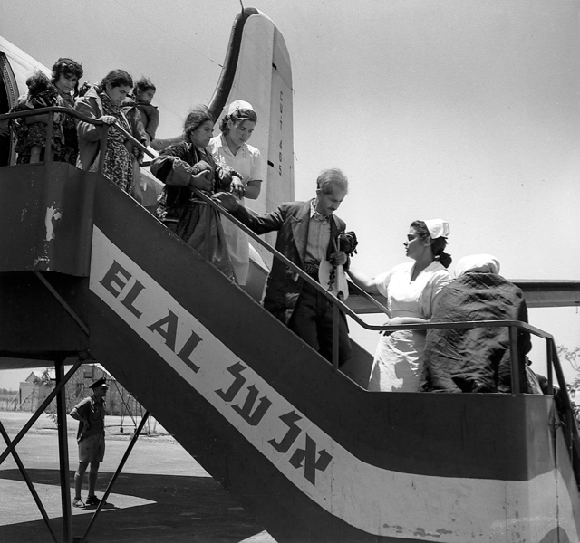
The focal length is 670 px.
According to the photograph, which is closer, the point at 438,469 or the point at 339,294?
the point at 438,469

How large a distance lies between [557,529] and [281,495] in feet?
5.22

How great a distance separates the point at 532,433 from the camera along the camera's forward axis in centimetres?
362

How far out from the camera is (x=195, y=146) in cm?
504

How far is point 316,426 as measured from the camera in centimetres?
404

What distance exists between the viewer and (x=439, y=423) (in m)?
3.74

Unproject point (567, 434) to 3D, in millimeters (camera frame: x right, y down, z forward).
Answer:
(1715, 1010, 4121)

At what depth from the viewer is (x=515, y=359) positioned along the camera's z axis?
3609mm

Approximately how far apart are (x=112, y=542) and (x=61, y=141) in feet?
16.3

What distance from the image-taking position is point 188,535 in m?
8.59

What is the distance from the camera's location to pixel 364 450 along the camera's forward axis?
390 centimetres

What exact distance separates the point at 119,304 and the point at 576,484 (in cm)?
321

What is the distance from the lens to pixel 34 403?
210 ft

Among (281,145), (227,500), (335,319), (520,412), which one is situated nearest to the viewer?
(520,412)

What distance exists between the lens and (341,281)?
5016mm

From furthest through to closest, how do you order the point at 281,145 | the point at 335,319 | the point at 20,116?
the point at 281,145
the point at 20,116
the point at 335,319

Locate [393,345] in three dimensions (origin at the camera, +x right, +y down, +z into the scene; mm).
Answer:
(665, 473, 4277)

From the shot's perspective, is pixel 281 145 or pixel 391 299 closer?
pixel 391 299

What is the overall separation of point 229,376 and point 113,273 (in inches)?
45.3

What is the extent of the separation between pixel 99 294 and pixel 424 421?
2.40 meters

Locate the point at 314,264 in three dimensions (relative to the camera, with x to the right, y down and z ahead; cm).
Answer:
(18, -5, 491)

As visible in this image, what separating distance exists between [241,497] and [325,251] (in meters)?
1.84
